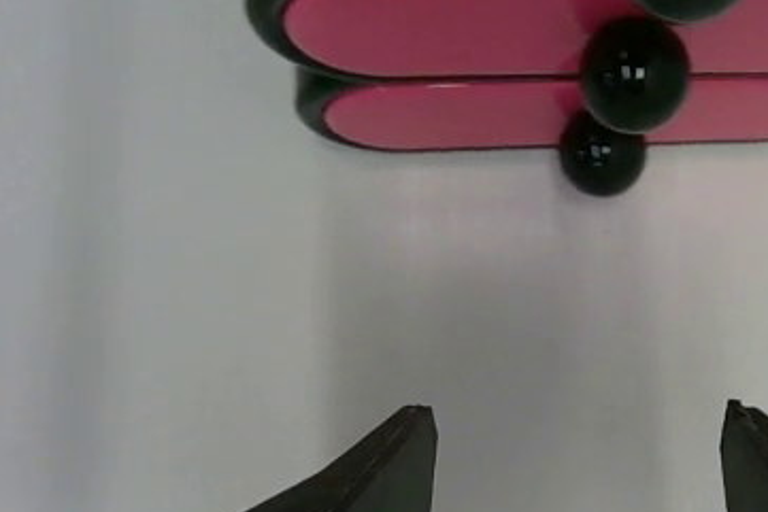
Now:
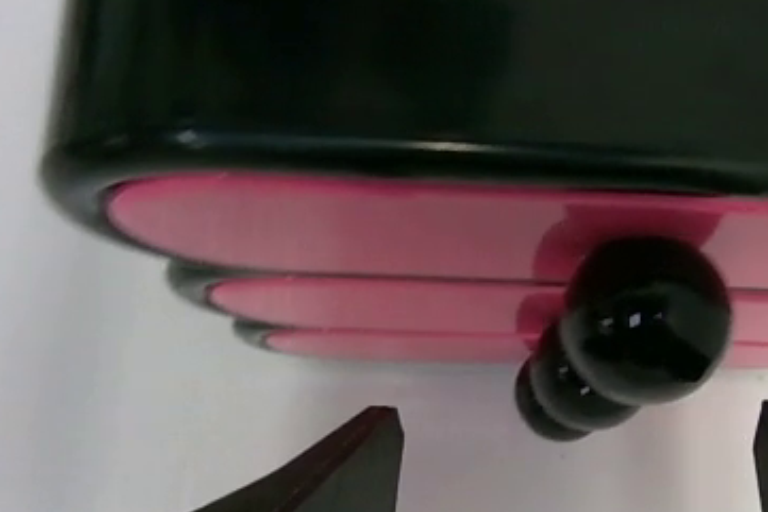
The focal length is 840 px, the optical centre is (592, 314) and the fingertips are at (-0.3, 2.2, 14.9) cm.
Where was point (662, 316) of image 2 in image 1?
out of view
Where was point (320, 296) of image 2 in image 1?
[386, 13]
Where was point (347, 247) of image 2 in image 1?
out of view
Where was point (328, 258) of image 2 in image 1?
out of view
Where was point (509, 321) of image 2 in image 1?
[553, 47]
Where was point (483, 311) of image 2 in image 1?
[531, 27]
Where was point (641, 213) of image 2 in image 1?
out of view
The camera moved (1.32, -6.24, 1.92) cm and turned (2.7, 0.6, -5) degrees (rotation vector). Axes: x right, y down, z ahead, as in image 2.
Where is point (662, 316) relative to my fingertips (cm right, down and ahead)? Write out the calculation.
Match in image 1: out of view, so can't triangulate
Depth ≈ 13.7 cm
Right of the camera = (x − centre x) × depth / focal length = (662 − 592) × 13.7 / 840 = 1.1 cm
Down from the camera = (y − centre y) × depth / focal length = (316 − 314) × 13.7 / 840 = 0.0 cm
Offset = (right, down, depth) − fingertips = (1.1, 0.0, 13.7) − (-0.3, 2.2, 14.9) = (1.4, -2.2, -1.2) cm
Between the fingers? no
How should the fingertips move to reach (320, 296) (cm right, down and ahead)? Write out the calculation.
Match in image 1: (386, 13)
Lens distortion: small
Without the rotation = (386, 13) rotated by (-2.7, -0.6, 5) degrees = (405, 39)
Shift in y = 39 − 296 = -257 px
Pixels from centre = 39 − 314 = -275 px
Depth = (focal length × move down − pixels from centre × move ahead) / shift = (840 × (-6.24) − (-275) × 1.92) / (-257) = (-5241.6 − (-528)) / (-257) = -4713.6 / (-257) = 18.3 cm
Right of the camera = (x − centre x) × depth / focal length = (320 − 592) × 18.3 / 840 = -5.9 cm
Down from the camera = (y − centre y) × depth / focal length = (296 − 314) × 18.3 / 840 = -0.4 cm
Offset = (right, down, depth) − fingertips = (-5.9, -0.4, 18.3) − (-0.3, 2.2, 14.9) = (-5.6, -2.6, 3.4) cm
Between the fingers? no
